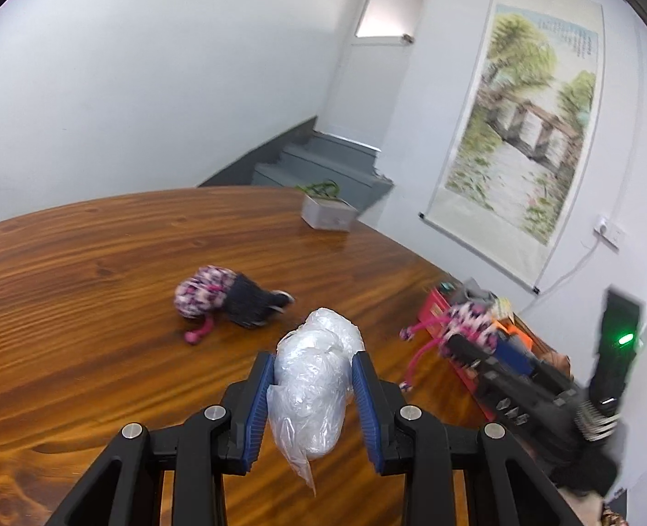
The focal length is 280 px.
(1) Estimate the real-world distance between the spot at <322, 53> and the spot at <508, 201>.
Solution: Around 174.9 centimeters.
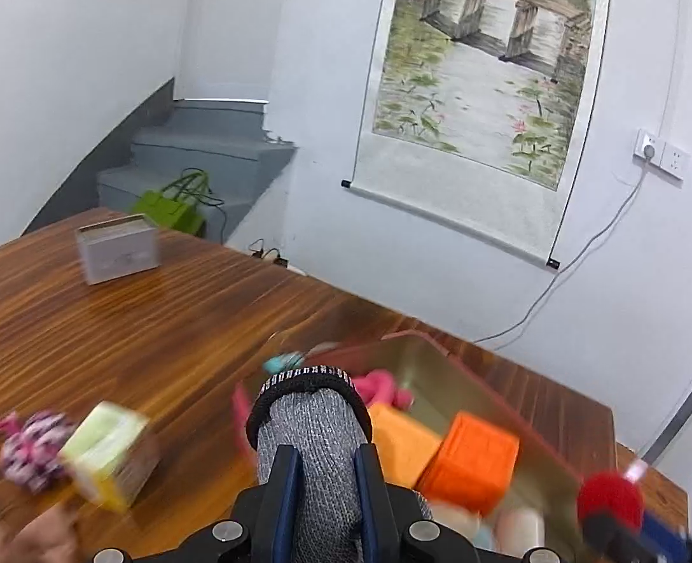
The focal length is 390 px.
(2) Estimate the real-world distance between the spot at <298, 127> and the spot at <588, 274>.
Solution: Around 116.6 centimeters.
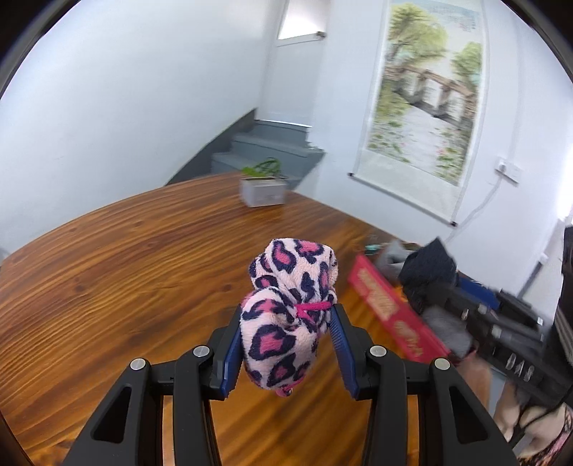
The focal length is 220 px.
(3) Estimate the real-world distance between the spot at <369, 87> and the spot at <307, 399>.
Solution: Around 159.8 centimeters.
